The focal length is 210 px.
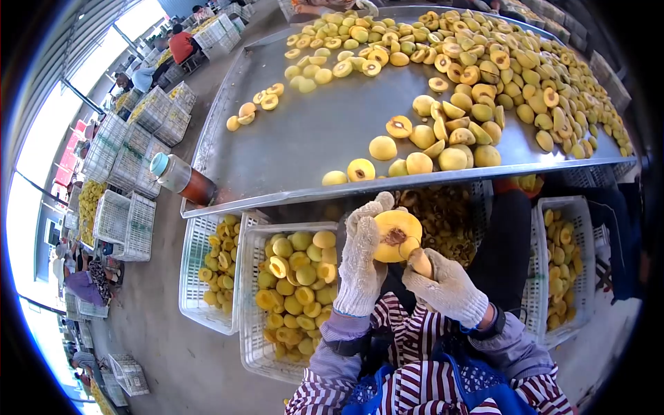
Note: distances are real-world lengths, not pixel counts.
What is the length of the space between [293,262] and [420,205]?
0.487 m

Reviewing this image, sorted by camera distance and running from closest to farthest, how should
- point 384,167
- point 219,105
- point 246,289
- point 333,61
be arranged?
1. point 384,167
2. point 246,289
3. point 333,61
4. point 219,105

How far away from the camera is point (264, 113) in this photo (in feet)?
2.395

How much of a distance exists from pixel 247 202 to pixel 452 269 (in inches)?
18.95

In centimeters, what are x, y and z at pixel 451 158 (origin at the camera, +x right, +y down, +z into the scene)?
(26.7, -10.3, 41.3)

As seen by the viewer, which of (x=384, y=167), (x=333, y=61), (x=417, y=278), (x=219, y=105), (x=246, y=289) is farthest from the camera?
(x=219, y=105)

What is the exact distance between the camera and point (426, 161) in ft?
1.424

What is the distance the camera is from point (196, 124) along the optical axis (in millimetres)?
1661

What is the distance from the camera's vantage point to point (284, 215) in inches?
35.28

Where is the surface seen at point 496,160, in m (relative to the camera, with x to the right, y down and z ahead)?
(0.409, -0.109, 0.401)

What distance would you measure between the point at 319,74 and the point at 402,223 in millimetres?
651

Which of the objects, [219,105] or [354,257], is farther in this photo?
[219,105]

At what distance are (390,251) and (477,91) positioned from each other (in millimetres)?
577

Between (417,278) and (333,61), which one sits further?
(333,61)

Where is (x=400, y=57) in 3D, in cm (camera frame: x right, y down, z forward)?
(24.6, -52.4, 60.3)

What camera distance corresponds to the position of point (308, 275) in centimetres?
64.1

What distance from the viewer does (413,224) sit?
26.0cm

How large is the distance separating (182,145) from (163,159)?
1.575 m

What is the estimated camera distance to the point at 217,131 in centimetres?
77.2

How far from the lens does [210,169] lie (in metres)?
0.703

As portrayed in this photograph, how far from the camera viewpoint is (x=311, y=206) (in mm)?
1026

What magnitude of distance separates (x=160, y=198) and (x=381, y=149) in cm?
189.9

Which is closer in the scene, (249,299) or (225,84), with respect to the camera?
(249,299)
